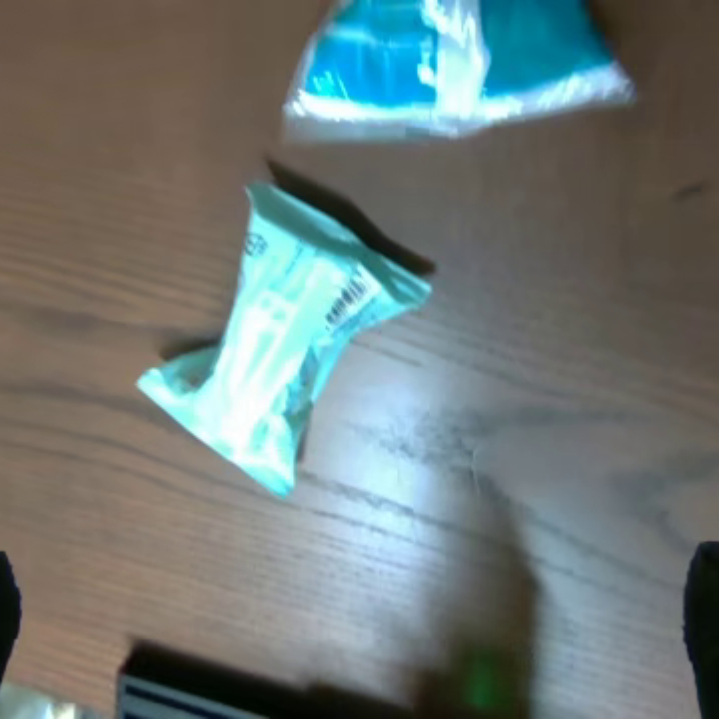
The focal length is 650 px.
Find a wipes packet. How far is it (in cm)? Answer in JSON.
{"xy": [324, 288], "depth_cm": 26.5}
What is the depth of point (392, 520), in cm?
32.3
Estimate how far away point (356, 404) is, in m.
0.31
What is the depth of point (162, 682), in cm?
37.8
